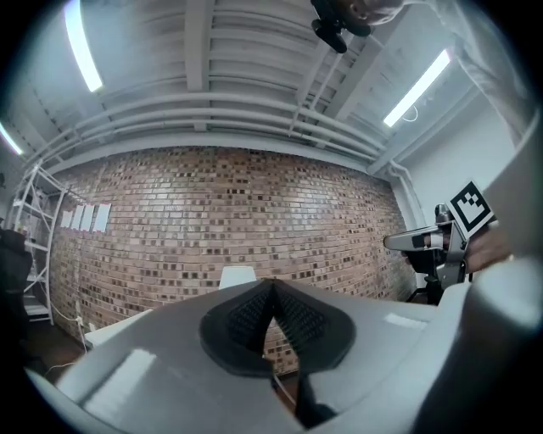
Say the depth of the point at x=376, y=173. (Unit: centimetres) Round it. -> It's about 202cm away.
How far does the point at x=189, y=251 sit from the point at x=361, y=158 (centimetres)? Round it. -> Roughly 301cm.
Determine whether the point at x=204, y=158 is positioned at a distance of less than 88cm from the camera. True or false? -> false
